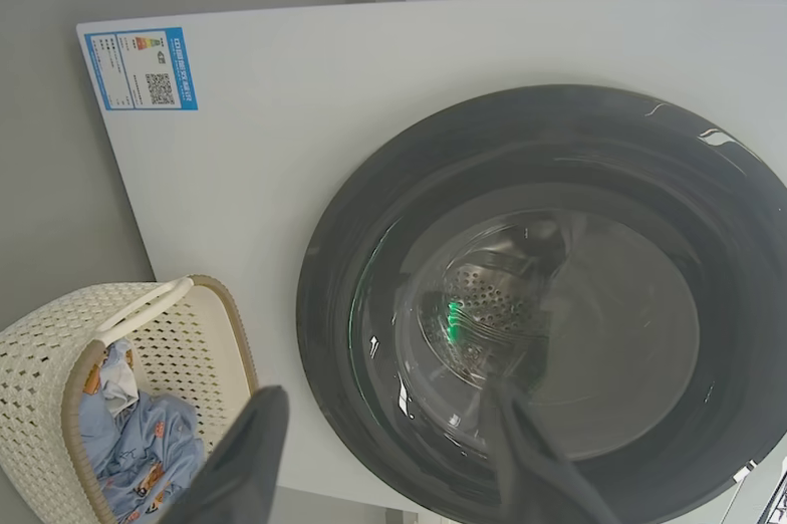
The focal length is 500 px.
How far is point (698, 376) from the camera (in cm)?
45.5
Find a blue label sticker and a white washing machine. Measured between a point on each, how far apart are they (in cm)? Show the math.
Blue label sticker: pixel (139, 56), depth ~ 42.8 cm
White washing machine: pixel (661, 207), depth ~ 39.2 cm
Gap across the image ~ 45.5 cm
Depth gap = 42.8 - 39.2 = 3.6 cm
Total distance = sqrt(gap across the image**2 + depth gap**2) = sqrt(45.5**2 + 3.6**2) = 45.6 cm
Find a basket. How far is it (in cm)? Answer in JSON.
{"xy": [31, 365], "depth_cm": 37.2}
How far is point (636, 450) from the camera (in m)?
0.495
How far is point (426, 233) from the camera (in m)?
0.441
